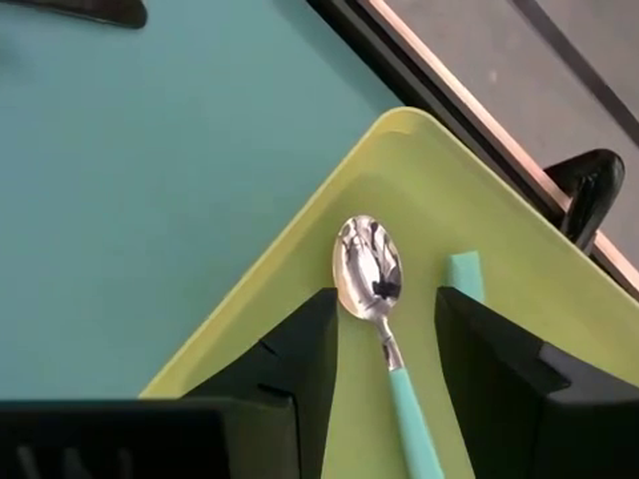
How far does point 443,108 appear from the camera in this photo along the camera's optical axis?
25.2 centimetres

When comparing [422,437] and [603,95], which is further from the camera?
[603,95]

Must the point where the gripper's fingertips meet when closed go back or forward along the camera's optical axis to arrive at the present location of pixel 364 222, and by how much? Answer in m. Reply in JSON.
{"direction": "forward", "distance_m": 0.108}

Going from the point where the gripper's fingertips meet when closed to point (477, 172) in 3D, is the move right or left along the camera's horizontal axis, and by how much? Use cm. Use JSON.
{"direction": "right", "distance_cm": 5.5}

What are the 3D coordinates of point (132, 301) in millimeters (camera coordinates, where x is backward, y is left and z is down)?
(-223, 93, 31)

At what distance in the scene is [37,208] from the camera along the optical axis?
0.22 metres

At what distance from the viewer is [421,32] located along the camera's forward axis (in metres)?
1.24

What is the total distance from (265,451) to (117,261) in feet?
0.67

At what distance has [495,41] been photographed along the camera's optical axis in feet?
4.22

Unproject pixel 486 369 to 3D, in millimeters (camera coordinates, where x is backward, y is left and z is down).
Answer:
(-74, -30, 23)

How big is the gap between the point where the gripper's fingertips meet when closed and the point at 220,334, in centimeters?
13.8

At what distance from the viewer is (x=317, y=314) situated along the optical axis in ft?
0.29

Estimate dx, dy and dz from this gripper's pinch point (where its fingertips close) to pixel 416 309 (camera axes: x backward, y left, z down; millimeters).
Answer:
(-135, -35, 21)

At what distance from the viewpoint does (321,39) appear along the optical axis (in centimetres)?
26.1

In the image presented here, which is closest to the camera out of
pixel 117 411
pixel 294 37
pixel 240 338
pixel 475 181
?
pixel 117 411

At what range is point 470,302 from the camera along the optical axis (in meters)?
0.09

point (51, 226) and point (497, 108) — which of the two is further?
point (497, 108)

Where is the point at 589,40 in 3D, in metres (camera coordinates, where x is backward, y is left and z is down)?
(-1.359, -0.896, -0.663)

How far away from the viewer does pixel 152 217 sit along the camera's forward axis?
23.1 cm

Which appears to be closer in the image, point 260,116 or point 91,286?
point 91,286

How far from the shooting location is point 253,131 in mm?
246

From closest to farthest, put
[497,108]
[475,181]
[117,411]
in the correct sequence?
[117,411] < [475,181] < [497,108]

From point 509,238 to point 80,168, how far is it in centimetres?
22.6

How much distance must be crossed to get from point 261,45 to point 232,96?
0.120 ft

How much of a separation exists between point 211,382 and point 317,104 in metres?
0.22

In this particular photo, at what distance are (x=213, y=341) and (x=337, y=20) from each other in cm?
19.7

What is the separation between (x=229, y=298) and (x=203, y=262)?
0.03m
